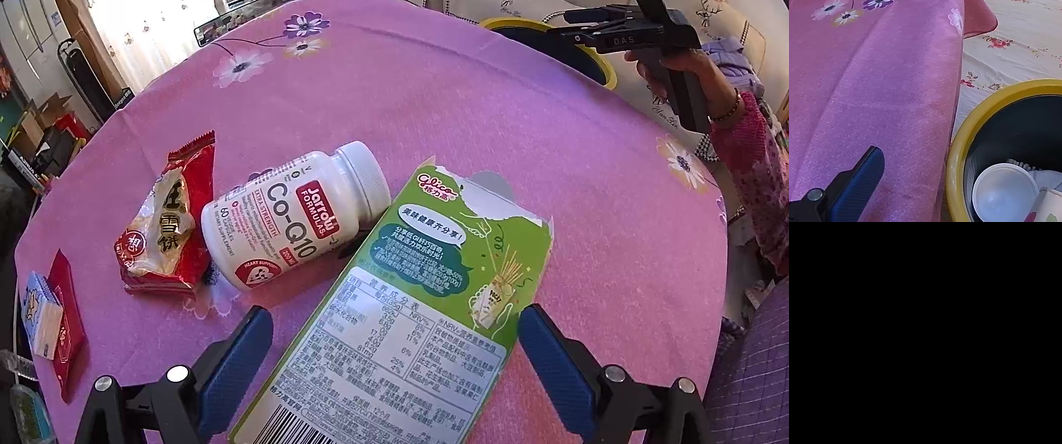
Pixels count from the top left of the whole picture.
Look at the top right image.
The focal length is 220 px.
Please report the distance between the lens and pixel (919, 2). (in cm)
Approx. 27.6 cm.
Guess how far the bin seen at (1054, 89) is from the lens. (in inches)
Approx. 8.7 in.
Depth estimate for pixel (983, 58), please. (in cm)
Approx. 97.1 cm.
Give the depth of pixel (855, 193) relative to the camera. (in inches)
Approx. 3.5 in.
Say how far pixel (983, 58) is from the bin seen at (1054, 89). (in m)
Approx. 0.793 m.
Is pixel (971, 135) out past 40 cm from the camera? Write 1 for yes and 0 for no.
0
